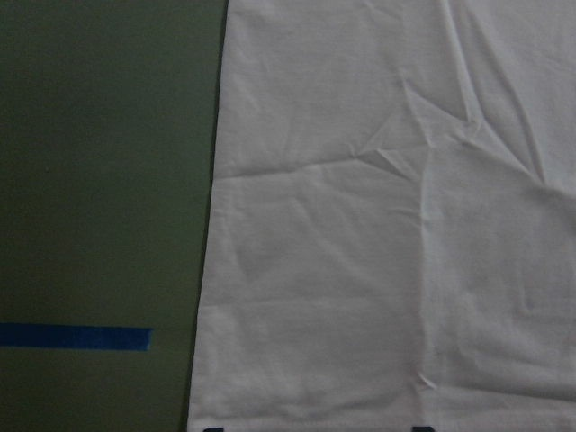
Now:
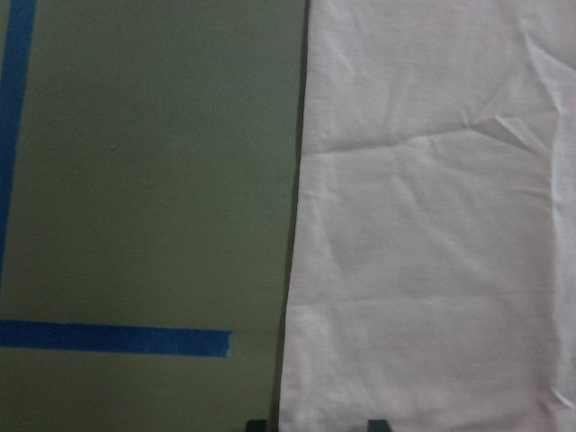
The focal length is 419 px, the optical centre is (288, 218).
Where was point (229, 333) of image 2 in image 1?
[149, 330]
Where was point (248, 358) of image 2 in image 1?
[165, 351]
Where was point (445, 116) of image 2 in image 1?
[335, 148]
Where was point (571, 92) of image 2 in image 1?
[440, 129]
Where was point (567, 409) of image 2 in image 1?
[430, 389]
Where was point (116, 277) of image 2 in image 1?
[50, 283]
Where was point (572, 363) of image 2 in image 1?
[436, 351]
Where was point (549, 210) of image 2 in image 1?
[419, 226]
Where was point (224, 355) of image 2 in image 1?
[145, 349]
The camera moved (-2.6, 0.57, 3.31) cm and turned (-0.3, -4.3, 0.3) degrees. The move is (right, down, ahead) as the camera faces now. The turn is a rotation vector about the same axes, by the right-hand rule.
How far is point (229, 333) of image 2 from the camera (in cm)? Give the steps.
Match in image 1: (149, 330)
Lens distortion: small
Corrected for the turn = (149, 330) rotated by (0.3, 4.3, -0.3) degrees = (184, 326)
Disparity in x = 184 - 229 = -45 px
Pixels from centre = 184 - 288 = -104 px
Depth = (focal length * move right - pixels from centre * move ahead) / disparity = (419 * (-2.6) - (-104) * 3.31) / (-45) = (-1089.4 - (-344.24)) / (-45) = -745.16 / (-45) = 16.6 cm
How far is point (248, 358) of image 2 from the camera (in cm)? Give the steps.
Match in image 1: (165, 351)
Lens distortion: small
Corrected for the turn = (165, 351) rotated by (0.3, 4.3, -0.3) degrees = (199, 347)
Disparity in x = 199 - 248 = -49 px
Pixels from centre = 199 - 288 = -89 px
Depth = (focal length * move right - pixels from centre * move ahead) / disparity = (419 * (-2.6) - (-89) * 3.31) / (-49) = (-1089.4 - (-294.59)) / (-49) = -794.81 / (-49) = 16.2 cm
